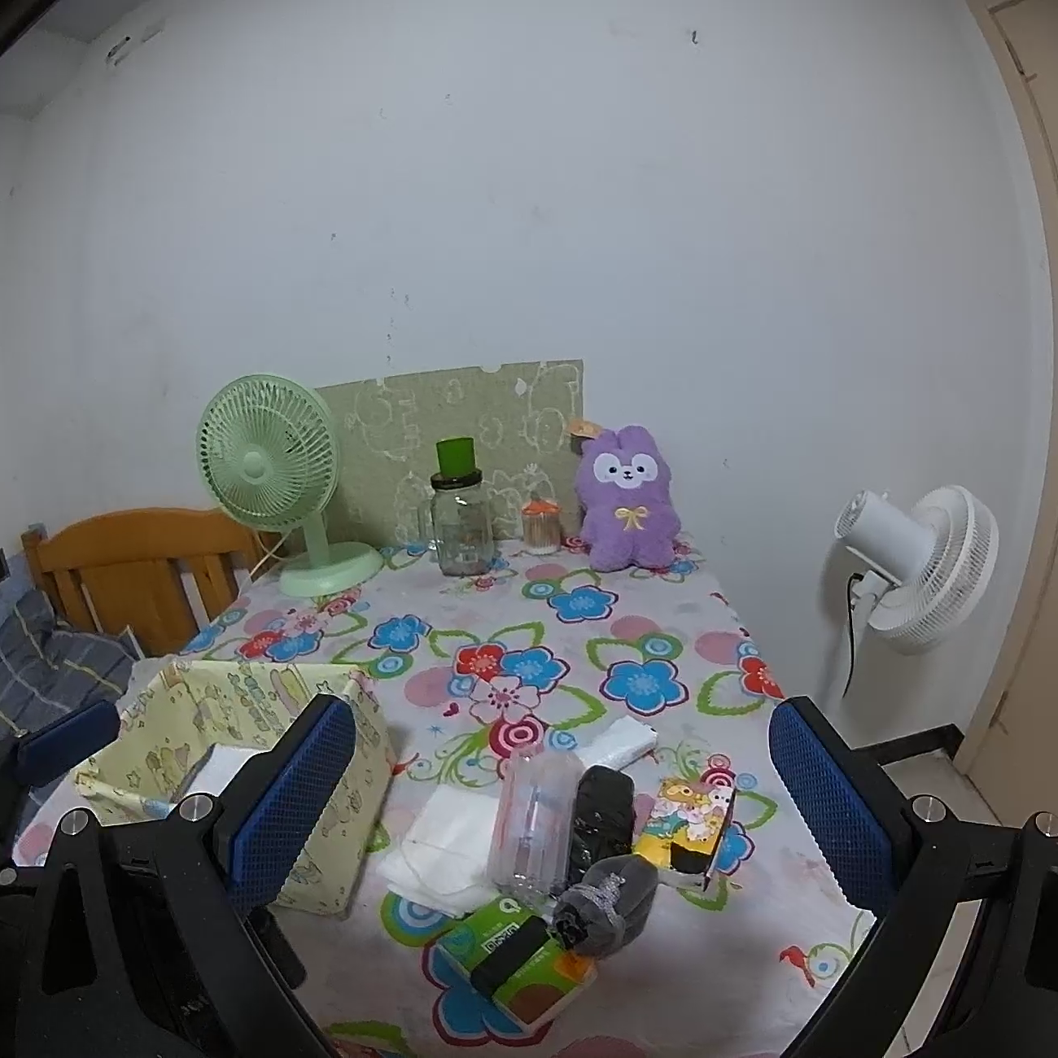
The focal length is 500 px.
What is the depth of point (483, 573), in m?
0.709
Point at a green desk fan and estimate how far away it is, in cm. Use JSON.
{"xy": [268, 442], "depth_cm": 54.1}
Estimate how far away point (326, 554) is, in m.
0.722
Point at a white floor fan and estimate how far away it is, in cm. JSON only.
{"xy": [933, 556], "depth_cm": 61.1}
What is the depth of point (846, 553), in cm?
84.5
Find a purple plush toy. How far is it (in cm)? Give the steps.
Position in the image: (630, 523)
Opposite edges: (582, 504), (670, 494)
Span in the image = √((670 − 582)² + (504 − 494)²) = 89 px
Real span ≈ 12.6 cm
Distance = focal length × real span / span in the image = 500 × 12.6 / 89 = 70.8 cm
